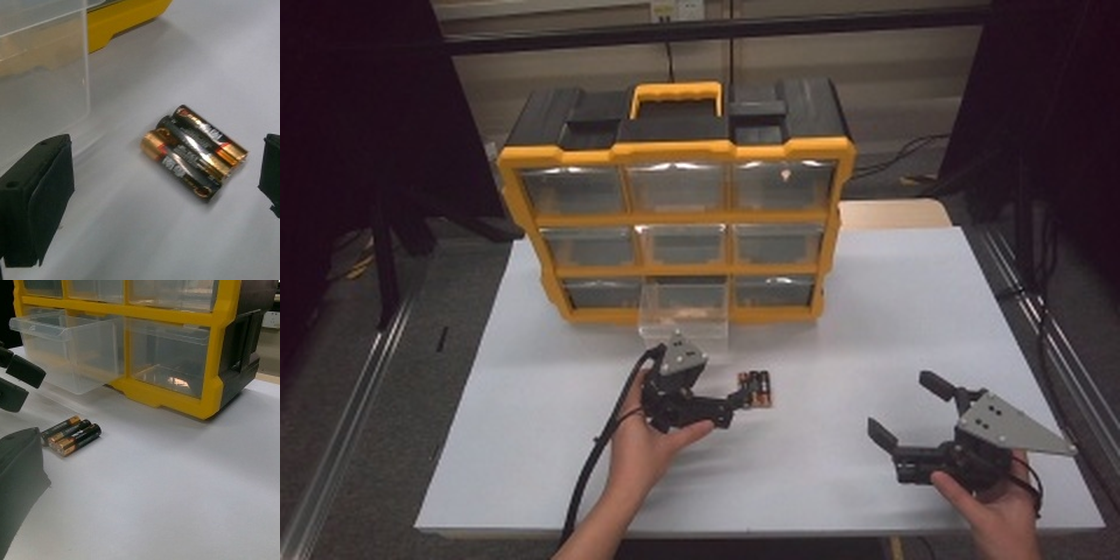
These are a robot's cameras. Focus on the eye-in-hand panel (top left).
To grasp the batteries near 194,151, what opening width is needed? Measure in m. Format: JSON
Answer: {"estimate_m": 0.050}
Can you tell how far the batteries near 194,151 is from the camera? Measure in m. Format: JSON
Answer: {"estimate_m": 0.150}
